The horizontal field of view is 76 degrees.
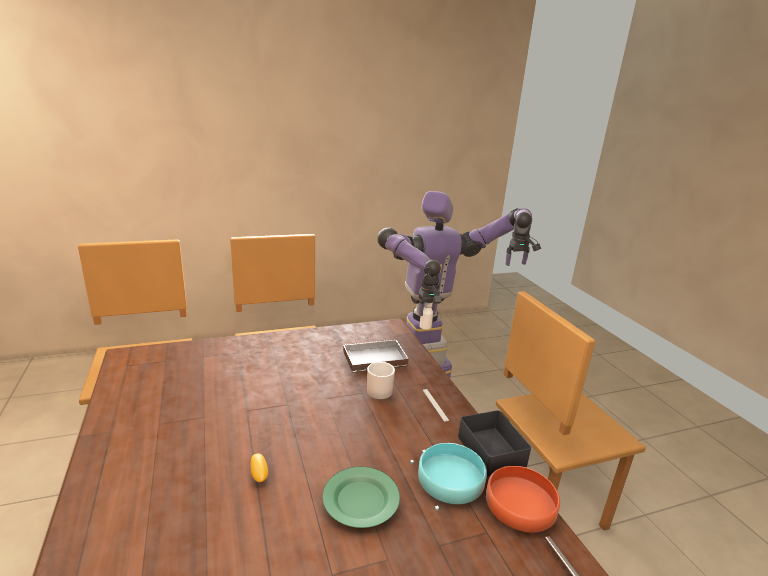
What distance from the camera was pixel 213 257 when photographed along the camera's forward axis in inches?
128.60

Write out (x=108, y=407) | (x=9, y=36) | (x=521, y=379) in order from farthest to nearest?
(x=9, y=36) > (x=521, y=379) > (x=108, y=407)

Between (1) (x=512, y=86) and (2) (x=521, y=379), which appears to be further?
(1) (x=512, y=86)

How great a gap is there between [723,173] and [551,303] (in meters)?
1.63

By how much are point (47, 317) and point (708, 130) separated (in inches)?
181.68

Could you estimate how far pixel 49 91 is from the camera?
2626 millimetres

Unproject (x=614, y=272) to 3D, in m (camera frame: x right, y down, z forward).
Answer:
(2.058, -0.138, 4.352)

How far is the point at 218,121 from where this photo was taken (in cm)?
295.3

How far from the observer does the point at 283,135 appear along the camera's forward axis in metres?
3.11

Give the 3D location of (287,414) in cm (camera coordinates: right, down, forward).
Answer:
(-31.1, 40.7, 157.0)

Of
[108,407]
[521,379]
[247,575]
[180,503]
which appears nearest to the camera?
[247,575]

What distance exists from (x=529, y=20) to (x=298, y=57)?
5.323 ft

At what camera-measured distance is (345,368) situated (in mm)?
1837

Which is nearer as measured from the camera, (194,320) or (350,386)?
(350,386)

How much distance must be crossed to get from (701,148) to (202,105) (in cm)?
341.3

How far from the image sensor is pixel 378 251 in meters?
3.65

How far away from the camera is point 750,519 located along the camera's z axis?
7.453 feet

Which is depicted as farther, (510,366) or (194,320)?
(194,320)

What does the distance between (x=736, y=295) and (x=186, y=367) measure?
3.52m

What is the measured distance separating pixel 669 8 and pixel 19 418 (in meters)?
5.06

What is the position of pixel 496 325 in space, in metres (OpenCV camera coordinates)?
(0.912, 0.304, 3.951)

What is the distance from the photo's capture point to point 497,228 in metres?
2.15

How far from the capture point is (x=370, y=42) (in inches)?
120.50
